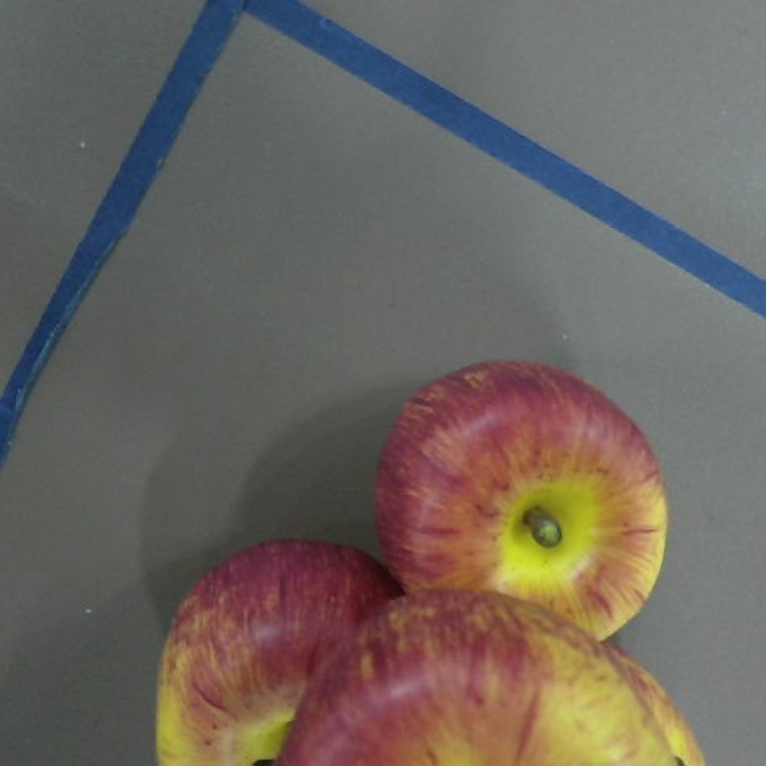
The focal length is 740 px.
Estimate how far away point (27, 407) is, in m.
0.208
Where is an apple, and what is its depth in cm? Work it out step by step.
Pixel: (519, 485)
Edges: (382, 455), (666, 524)
Size in pixels = sqrt((666 - 382)**2 + (524 - 455)**2) = 292 px
Actual size ~ 6.6 cm
Depth = focal length * actual size / size in pixels = 740 * 6.6 / 292 = 16.7 cm
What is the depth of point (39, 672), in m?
0.215
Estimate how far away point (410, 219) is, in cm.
21.2
